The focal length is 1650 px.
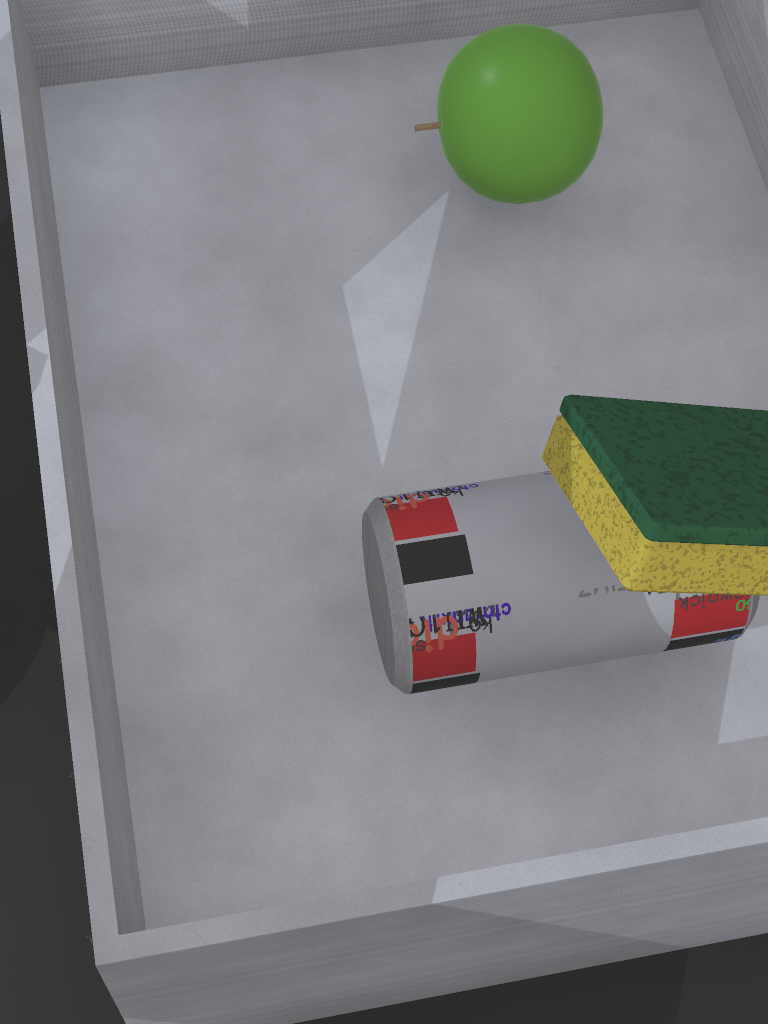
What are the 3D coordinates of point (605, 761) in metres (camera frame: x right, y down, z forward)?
(0.075, 0.085, 0.559)

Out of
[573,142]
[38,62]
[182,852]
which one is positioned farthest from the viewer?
[38,62]

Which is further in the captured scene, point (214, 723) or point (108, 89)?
point (108, 89)

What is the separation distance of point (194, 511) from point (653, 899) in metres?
0.227

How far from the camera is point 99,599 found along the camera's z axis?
55.2cm

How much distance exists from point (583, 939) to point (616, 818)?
0.067 meters

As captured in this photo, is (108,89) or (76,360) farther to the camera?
(108,89)

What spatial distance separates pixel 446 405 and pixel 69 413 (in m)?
0.150

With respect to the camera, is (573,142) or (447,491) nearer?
(447,491)

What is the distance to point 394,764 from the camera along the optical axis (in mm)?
556

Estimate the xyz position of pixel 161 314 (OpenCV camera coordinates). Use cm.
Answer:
(-8.6, -7.6, 63.8)

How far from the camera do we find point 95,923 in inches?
16.19

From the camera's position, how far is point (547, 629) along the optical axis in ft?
1.727

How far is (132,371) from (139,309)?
1.12 inches

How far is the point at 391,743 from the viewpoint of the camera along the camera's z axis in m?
0.560

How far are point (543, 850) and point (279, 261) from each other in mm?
254

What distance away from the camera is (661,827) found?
0.549m

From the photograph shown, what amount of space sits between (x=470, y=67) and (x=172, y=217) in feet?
0.436

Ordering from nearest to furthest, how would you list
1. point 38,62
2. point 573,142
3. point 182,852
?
point 182,852 → point 573,142 → point 38,62

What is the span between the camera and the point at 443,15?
69.7cm

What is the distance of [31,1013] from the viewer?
0.517m

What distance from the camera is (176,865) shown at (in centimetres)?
53.7

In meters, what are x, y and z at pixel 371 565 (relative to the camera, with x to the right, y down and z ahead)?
(-0.004, 0.018, 0.553)
